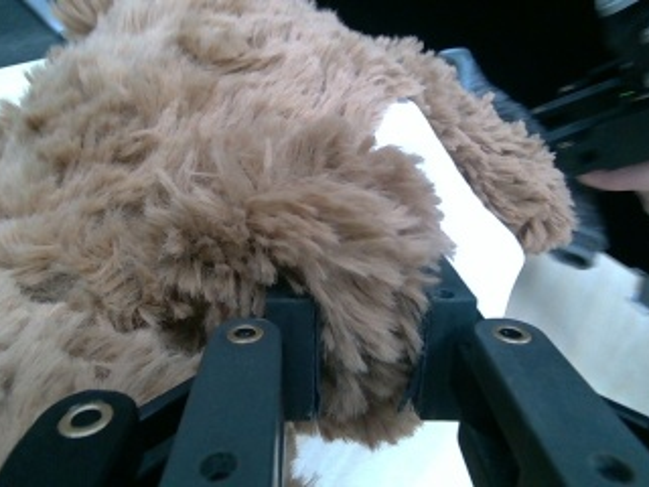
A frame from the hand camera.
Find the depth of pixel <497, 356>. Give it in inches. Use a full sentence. Pixel <497, 356> is at a depth of 2.7 in.
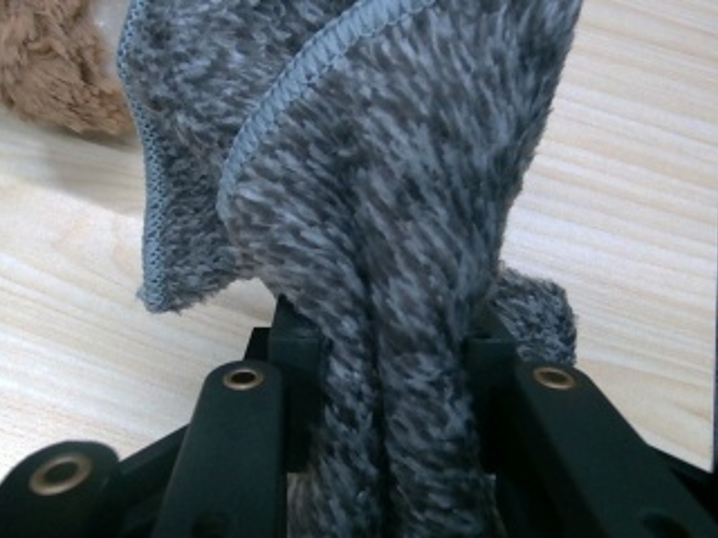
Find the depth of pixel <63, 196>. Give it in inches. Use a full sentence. Pixel <63, 196> is at a depth of 7.0 in.
